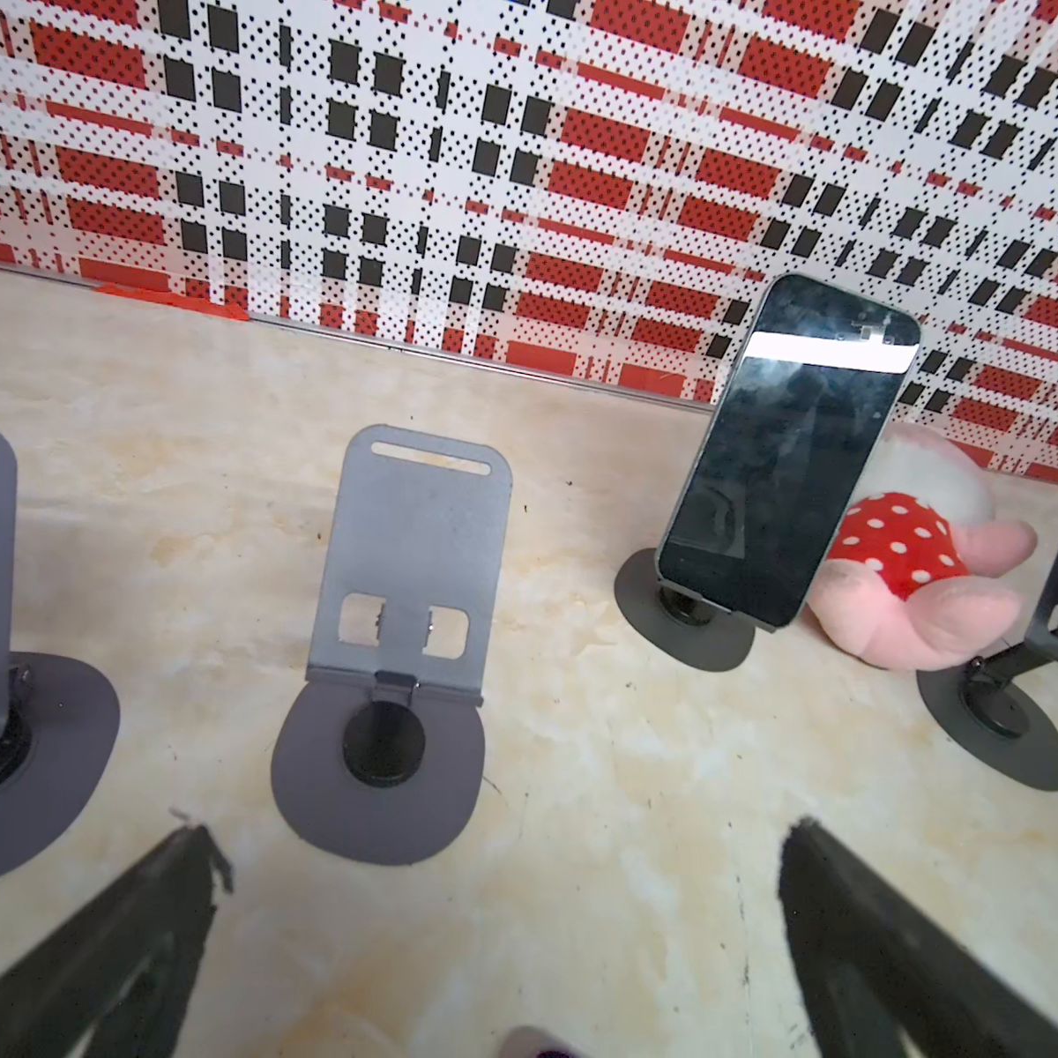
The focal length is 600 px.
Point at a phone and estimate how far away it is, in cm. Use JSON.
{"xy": [833, 346], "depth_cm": 27.1}
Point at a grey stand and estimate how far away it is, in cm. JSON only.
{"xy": [381, 740], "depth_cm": 24.2}
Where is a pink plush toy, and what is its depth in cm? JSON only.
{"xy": [910, 600], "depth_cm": 31.6}
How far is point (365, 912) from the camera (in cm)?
20.3
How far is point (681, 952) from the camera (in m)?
0.217
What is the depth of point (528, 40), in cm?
41.9
